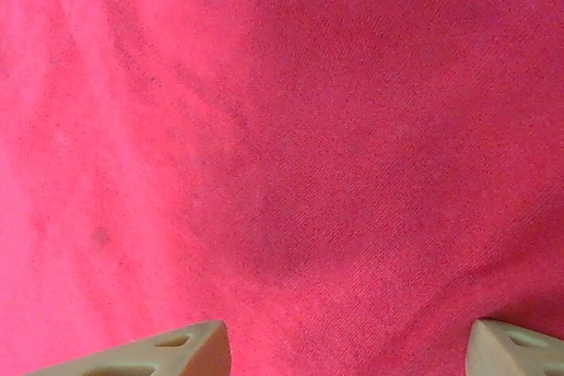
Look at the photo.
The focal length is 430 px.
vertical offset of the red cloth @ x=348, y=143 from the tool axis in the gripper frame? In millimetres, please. Up 37 millimetres
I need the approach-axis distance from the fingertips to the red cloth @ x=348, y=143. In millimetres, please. 22 millimetres
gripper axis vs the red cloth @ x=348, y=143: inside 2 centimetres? No
